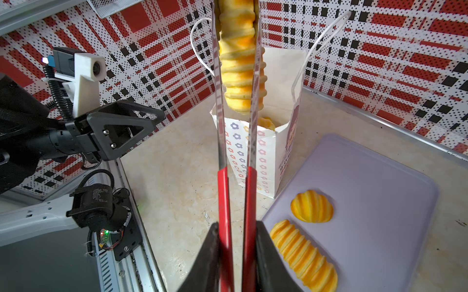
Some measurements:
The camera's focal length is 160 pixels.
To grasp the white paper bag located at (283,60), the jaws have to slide right.
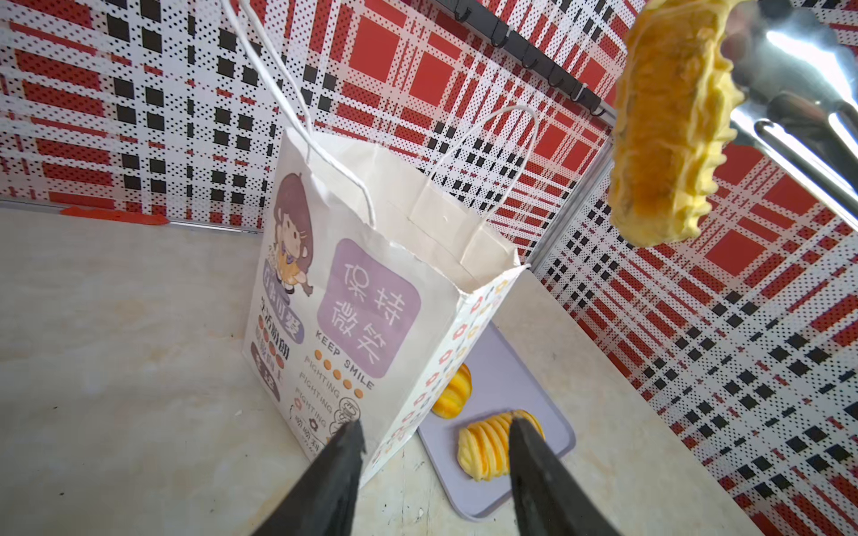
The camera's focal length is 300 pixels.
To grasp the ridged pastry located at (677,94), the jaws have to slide right.
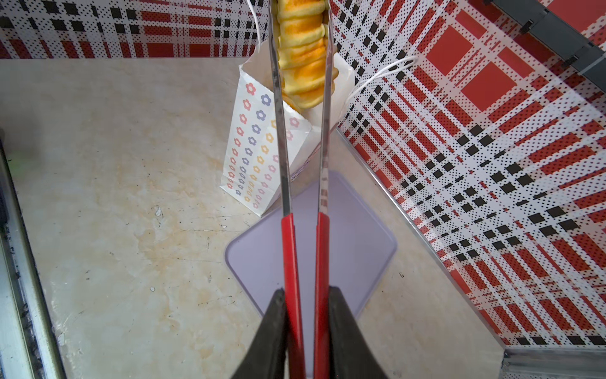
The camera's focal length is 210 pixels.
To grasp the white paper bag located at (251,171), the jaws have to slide left.
